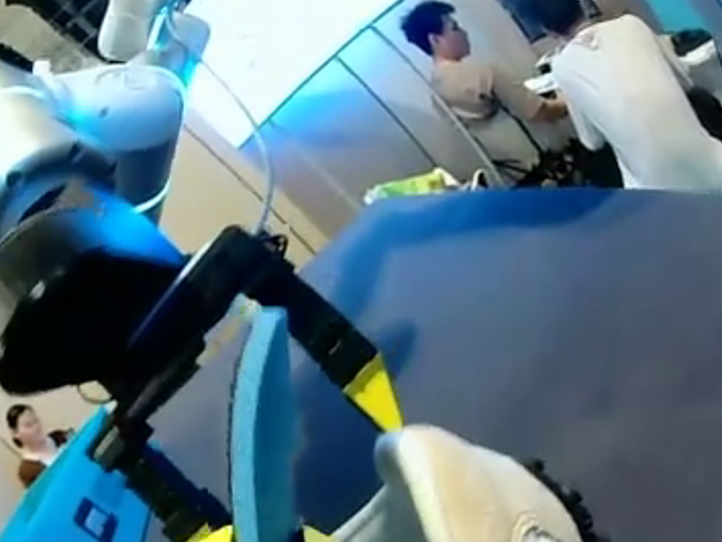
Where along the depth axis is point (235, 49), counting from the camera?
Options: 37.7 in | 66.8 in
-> 66.8 in
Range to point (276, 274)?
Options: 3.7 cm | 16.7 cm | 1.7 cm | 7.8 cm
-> 16.7 cm
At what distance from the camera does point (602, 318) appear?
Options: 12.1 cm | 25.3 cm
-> 25.3 cm
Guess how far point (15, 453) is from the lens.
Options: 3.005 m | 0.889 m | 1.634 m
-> 1.634 m
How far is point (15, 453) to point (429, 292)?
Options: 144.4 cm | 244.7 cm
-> 244.7 cm
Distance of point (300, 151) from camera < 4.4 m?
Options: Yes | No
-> Yes
